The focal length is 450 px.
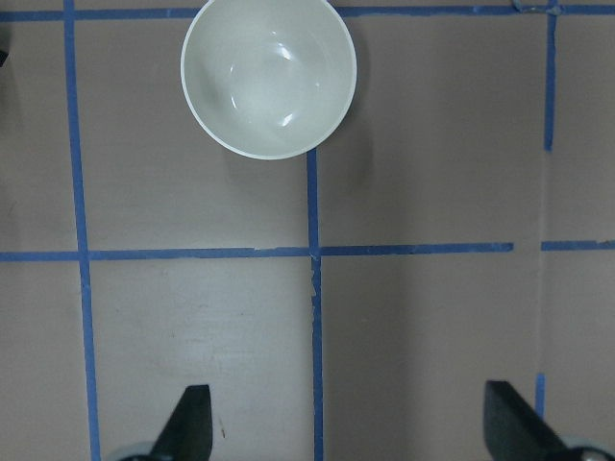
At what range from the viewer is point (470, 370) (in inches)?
18.86

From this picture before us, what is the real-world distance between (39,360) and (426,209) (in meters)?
0.437

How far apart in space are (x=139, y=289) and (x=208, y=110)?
0.199m

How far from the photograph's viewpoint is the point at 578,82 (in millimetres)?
453

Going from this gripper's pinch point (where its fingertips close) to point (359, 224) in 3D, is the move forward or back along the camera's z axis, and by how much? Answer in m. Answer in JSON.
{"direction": "forward", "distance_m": 0.303}

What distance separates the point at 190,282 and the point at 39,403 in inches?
8.28

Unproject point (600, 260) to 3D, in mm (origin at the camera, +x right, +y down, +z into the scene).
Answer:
(307, 30, 470)

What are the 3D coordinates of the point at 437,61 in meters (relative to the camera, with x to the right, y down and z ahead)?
(0.129, -0.172, 0.449)

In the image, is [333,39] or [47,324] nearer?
[333,39]

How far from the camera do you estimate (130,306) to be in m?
0.467

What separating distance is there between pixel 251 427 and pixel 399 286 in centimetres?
22.1

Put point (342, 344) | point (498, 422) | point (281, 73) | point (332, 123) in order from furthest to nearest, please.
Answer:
point (342, 344) → point (281, 73) → point (332, 123) → point (498, 422)

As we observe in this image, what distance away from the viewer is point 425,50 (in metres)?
0.448

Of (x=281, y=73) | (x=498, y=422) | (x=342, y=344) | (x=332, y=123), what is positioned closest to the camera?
(x=498, y=422)

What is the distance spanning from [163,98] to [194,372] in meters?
0.286

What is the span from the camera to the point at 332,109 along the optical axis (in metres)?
0.410

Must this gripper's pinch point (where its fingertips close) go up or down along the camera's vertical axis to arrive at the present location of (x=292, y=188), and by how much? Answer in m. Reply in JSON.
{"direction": "up", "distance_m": 0.103}

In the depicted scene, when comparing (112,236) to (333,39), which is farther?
(112,236)

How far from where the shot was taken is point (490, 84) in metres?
0.452

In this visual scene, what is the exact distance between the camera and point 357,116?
454 mm

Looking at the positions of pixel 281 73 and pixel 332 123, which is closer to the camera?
pixel 332 123

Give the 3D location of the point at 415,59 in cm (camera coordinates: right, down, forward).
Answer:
(10.6, -17.5, 44.8)

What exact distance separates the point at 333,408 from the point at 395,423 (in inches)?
2.72

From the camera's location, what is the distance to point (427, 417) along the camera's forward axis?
48.3 centimetres

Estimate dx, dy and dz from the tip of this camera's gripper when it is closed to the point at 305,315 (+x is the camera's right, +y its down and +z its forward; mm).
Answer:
(-18, 31, 311)

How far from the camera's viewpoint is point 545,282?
471 mm

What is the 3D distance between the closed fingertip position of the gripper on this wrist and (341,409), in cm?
34.8
